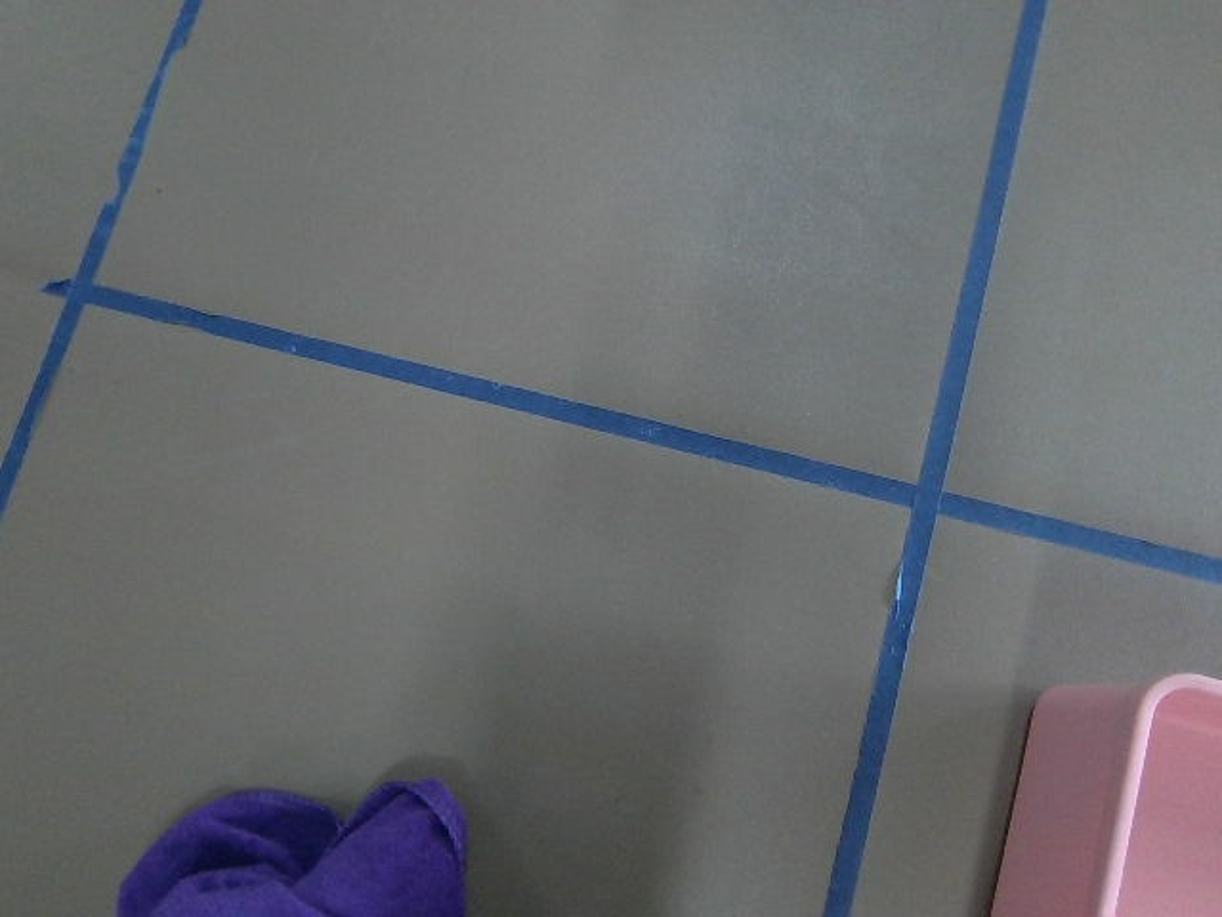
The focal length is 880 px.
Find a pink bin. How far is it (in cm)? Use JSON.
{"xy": [1117, 803], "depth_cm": 25.4}
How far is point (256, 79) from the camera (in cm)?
43.4
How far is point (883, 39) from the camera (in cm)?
41.1
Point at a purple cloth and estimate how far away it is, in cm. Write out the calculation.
Location: (260, 851)
Edges: (149, 849), (464, 849)
Size in pixels = 464 - 149 = 315 px
Actual size ≈ 13.2 cm
Depth = focal length * actual size / size in pixels = 880 * 13.2 / 315 = 36.9 cm
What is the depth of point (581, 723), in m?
0.37
